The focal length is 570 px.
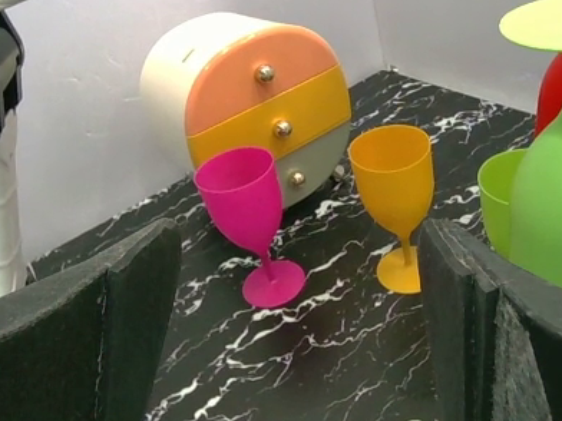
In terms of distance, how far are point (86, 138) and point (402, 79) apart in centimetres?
55.7

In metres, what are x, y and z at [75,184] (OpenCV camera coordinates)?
(-0.310, -0.042, 0.880)

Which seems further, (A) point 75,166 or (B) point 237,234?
(A) point 75,166

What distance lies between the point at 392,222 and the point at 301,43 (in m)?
0.256

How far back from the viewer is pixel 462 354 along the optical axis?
0.107m

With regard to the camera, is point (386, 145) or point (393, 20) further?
point (393, 20)

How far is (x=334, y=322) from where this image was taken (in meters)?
0.607

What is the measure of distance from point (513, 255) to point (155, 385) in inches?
15.89

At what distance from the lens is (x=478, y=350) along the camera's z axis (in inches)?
3.78

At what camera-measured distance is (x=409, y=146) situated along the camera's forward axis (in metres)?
0.566

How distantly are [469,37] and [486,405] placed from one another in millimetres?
907

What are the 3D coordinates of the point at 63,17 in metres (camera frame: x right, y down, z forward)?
(-0.296, -0.264, 0.774)

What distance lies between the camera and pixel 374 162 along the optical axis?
1.911 feet

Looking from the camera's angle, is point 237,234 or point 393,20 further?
point 393,20

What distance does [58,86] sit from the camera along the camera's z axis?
809 millimetres

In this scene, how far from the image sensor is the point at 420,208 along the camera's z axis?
0.550 m

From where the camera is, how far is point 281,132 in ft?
2.257

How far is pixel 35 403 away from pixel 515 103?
0.914 m

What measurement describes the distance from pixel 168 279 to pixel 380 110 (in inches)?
33.65

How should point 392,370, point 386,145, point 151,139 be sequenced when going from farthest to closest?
1. point 151,139
2. point 386,145
3. point 392,370

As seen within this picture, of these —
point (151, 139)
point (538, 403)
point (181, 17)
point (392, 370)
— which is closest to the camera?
point (538, 403)

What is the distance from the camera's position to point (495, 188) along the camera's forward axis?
483mm

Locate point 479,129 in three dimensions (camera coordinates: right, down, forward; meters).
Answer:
(0.302, -0.123, 0.828)
